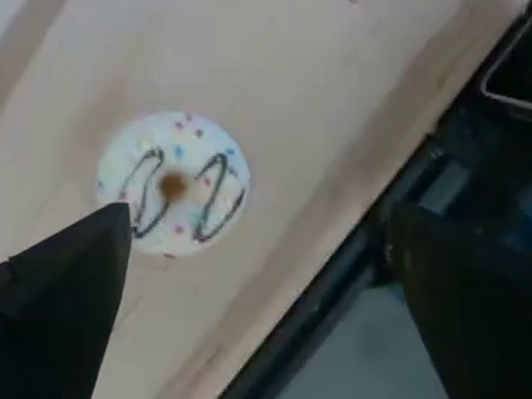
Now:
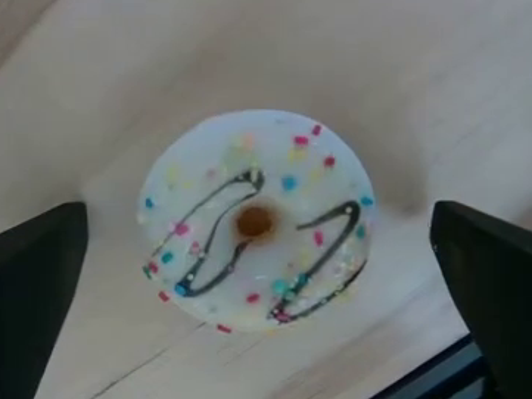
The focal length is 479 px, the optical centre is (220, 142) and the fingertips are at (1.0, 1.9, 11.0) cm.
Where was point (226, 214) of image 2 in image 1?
[150, 180]
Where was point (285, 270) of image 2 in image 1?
[195, 207]
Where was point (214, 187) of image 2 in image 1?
[135, 165]
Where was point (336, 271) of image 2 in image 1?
[226, 200]
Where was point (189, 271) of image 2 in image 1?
[134, 220]
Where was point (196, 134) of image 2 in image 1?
[118, 139]
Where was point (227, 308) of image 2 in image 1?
[166, 240]
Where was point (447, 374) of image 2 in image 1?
[347, 264]
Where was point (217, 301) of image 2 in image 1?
[158, 237]
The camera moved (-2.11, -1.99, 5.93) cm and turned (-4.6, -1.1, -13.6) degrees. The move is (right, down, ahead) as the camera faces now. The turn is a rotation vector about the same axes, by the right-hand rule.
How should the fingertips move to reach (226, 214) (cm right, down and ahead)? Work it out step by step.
Match in image 1: (150, 180)
Lens distortion: small
With the camera's turn undone = (150, 180) rotated by (4.6, 1.1, 13.6) degrees = (157, 125)
Parallax in y = 125 - 214 = -89 px
Pixels from centre = 125 - 142 = -17 px
Depth = (focal length * move down - pixels from centre * move ahead) / parallax = (479 * (-1.99) - (-17) * 5.93) / (-89) = (-953.21 - (-100.81)) / (-89) = -852.4 / (-89) = 9.6 cm
Right of the camera = (x - centre x) * depth / focal length = (226 - 220) * 9.6 / 479 = 0.1 cm
Down from the camera = (y - centre y) * depth / focal length = (214 - 142) * 9.6 / 479 = 1.4 cm
From the fingertips = (right, down, depth) - fingertips = (0.1, 1.4, 9.6) - (1.0, 1.9, 11.0) = (-0.9, -0.5, -1.4) cm
Is that point where the fingertips would close? yes
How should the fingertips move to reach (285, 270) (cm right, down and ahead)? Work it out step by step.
Match in image 1: (195, 207)
Lens distortion: small
With the camera's turn undone = (195, 207) rotated by (4.6, 1.1, 13.6) degrees = (194, 162)
Parallax in y = 162 - 270 = -108 px
Pixels from centre = 162 - 142 = 20 px
Depth = (focal length * move down - pixels from centre * move ahead) / parallax = (479 * (-1.99) - 20 * 5.93) / (-108) = (-953.21 - 118.6) / (-108) = -1071.81 / (-108) = 9.9 cm
Right of the camera = (x - centre x) * depth / focal length = (285 - 220) * 9.9 / 479 = 1.3 cm
Down from the camera = (y - centre y) * depth / focal length = (270 - 142) * 9.9 / 479 = 2.6 cm
From the fingertips = (right, down, depth) - fingertips = (1.3, 2.6, 9.9) - (1.0, 1.9, 11.0) = (0.3, 0.7, -1.1) cm
Is that point where the fingertips would close? yes
